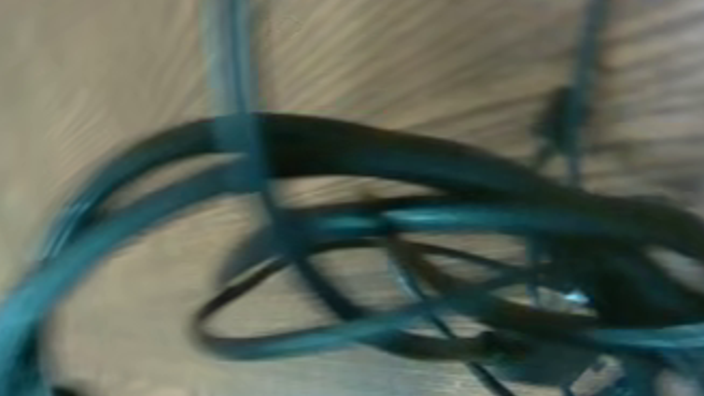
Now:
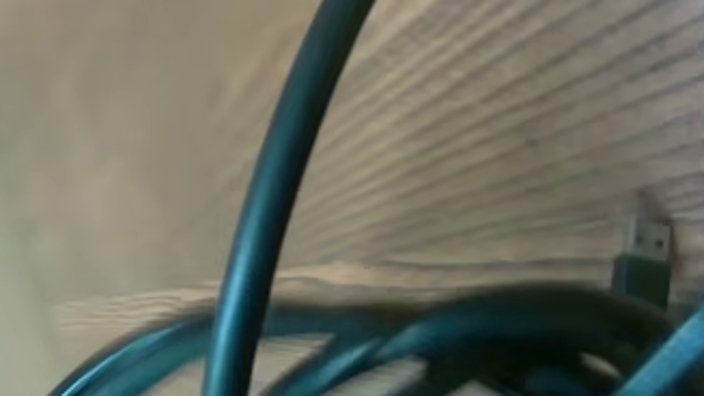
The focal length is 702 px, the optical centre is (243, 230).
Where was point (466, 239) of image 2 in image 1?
[403, 105]
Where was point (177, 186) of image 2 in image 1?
[140, 109]
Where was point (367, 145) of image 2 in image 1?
[312, 32]
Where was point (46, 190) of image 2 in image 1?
[12, 140]
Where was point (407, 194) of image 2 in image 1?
[351, 72]
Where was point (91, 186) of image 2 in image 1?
[57, 126]
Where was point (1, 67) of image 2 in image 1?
out of view
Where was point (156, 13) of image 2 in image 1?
out of view
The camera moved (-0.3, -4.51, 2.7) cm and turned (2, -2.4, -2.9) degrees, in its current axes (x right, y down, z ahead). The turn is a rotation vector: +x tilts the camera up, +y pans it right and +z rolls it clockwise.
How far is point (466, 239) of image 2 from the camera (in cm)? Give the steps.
Match in image 1: (403, 105)
Lens distortion: small
With the camera's turn undone = (403, 105) rotated by (-2, 2.4, 2.9) degrees = (439, 138)
Disparity in y = 138 − 239 = -101 px
Pixels from centre = 138 − 230 = -92 px
Depth = (focal length × move down − pixels from centre × move ahead) ÷ disparity = (702 × (-4.51) − (-92) × 2.7) ÷ (-101) = (-3166.02 − (-248.4)) ÷ (-101) = -2917.62 ÷ (-101) = 28.9 cm
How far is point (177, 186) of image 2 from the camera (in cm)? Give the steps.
Match in image 1: (140, 109)
Lens distortion: small
With the camera's turn undone = (140, 109) rotated by (-2, 2.4, 2.9) degrees = (176, 130)
Disparity in y = 130 − 186 = -56 px
Pixels from centre = 130 − 230 = -100 px
Depth = (focal length × move down − pixels from centre × move ahead) ÷ disparity = (702 × (-4.51) − (-100) × 2.7) ÷ (-56) = (-3166.02 − (-270)) ÷ (-56) = -2896.02 ÷ (-56) = 51.7 cm
